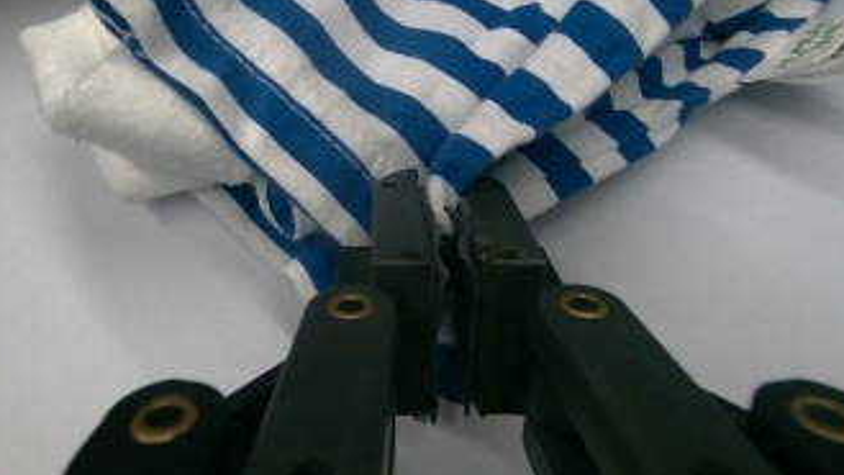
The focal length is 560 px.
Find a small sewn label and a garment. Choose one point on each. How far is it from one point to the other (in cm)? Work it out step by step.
Small sewn label: at (837, 50), depth: about 11.5 cm
Garment: at (342, 29), depth: about 10.1 cm
Gap across the image: about 10.2 cm
Depth gap = 11.5 - 10.1 = 1.4 cm
Total distance = sqrt(gap across the image^2 + depth gap^2) = sqrt(10.2^2 + 1.4^2) = 10.3 cm
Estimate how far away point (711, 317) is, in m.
0.11
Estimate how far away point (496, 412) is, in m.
0.07
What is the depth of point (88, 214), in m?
0.14
